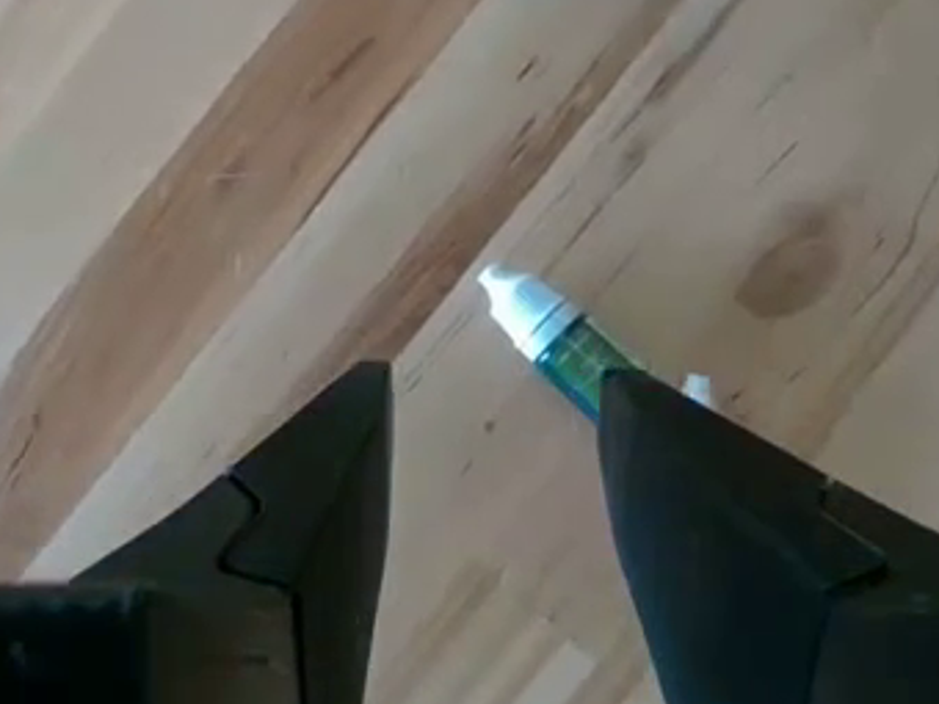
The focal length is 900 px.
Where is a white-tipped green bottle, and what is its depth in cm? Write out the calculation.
Location: (559, 338)
Edges: (526, 356), (575, 308)
Size in pixels = sqrt((575 - 526)^2 + (356 - 308)^2) = 69 px
Real size: about 1.7 cm
Distance from the camera = focal length * real size / size in pixels = 900 * 1.7 / 69 = 22.2 cm
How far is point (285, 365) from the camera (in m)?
0.248
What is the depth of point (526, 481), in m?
0.234
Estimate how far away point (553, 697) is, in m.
0.226
